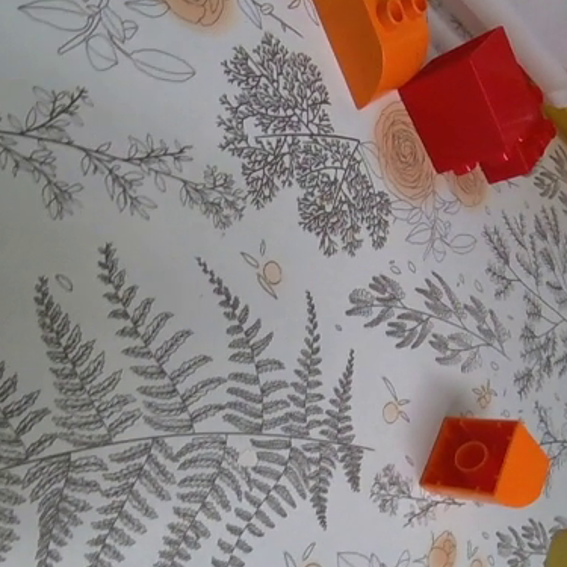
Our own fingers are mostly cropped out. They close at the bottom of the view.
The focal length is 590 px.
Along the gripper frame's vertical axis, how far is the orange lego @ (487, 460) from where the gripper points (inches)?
Down: 2.3 inches
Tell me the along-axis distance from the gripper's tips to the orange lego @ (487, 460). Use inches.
4.1 inches
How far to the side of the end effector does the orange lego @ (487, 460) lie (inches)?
Right: 3.4 inches
